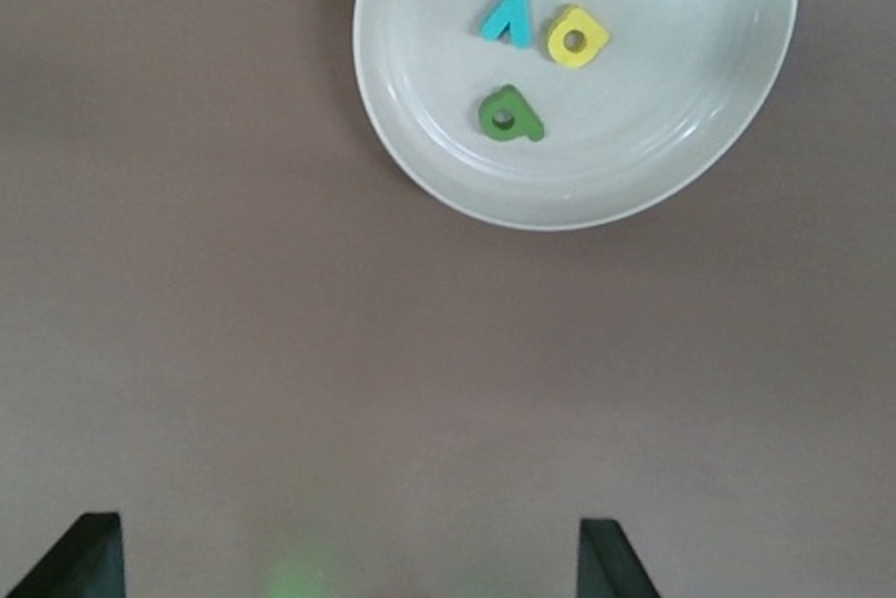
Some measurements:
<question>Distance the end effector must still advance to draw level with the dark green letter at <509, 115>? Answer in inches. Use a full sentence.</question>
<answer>Moving straight along its axis, the tool tip reaches the level of the dark green letter at <509, 115> after 9.1 inches.</answer>
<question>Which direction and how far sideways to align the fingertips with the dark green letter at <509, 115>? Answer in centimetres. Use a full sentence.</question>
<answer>The lateral move that lines the hand up with the dark green letter at <509, 115> is 6.2 centimetres to the right.</answer>
